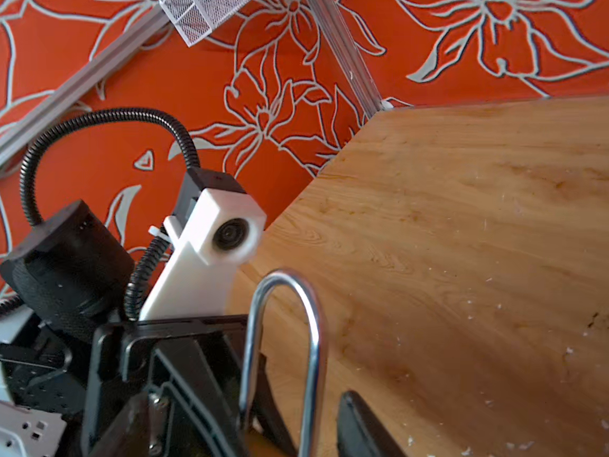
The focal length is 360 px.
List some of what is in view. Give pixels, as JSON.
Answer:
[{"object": "long silver shackle", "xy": [282, 367]}]

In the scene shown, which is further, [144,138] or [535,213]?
[144,138]

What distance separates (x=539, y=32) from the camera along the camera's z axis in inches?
21.46

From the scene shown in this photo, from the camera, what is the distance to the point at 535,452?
30.6 cm

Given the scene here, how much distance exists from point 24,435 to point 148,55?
0.565m

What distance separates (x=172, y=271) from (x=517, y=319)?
1.102 feet

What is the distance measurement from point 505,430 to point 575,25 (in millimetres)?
479

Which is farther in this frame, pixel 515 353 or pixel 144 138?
pixel 144 138

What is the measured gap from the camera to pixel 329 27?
77.6 centimetres

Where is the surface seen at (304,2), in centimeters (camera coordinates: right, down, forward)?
(-0.3, -45.3, 74.5)

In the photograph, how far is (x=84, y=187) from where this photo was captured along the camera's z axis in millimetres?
589

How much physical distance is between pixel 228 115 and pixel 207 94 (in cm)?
5.8

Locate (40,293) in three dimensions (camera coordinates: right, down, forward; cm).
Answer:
(-16.9, 3.9, 20.5)

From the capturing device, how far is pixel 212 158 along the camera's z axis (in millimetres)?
709

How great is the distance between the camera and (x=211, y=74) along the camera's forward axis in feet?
2.200

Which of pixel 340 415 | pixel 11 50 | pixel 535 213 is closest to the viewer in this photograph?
pixel 340 415

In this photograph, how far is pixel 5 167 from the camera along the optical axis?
0.515 m

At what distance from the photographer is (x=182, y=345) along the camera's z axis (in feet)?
0.566
